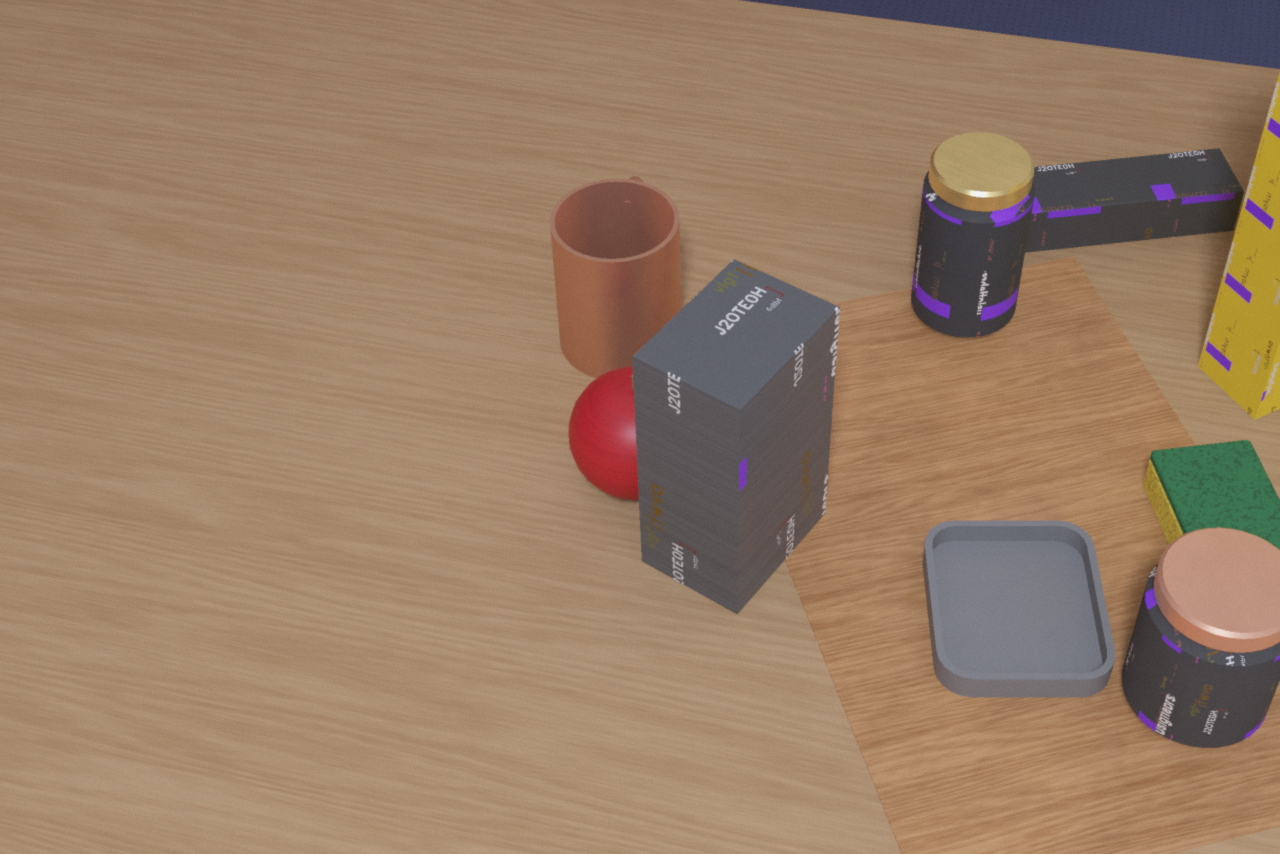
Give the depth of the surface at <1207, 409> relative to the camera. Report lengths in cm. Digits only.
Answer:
109.1
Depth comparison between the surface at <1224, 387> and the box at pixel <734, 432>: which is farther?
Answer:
surface at <1224, 387>
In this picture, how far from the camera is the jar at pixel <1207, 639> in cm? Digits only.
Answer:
86.1
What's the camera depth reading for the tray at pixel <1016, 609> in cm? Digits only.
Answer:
98.5
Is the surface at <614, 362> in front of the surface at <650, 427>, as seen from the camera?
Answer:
no
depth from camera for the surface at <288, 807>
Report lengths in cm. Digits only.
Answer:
91.6
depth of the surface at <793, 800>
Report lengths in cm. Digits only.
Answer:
91.0
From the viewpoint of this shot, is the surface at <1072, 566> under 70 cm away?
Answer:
no
